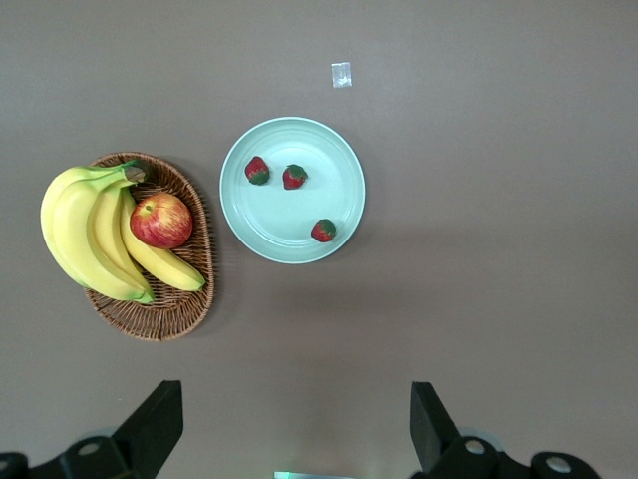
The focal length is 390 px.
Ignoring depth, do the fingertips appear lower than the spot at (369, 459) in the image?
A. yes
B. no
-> B. no
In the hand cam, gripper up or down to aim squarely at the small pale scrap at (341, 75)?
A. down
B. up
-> B. up
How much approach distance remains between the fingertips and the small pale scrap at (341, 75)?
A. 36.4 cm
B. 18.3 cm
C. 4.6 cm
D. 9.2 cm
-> A. 36.4 cm
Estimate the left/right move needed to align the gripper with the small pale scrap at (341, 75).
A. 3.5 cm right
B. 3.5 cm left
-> A. 3.5 cm right
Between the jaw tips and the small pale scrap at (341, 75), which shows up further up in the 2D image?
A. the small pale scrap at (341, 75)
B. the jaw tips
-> A. the small pale scrap at (341, 75)
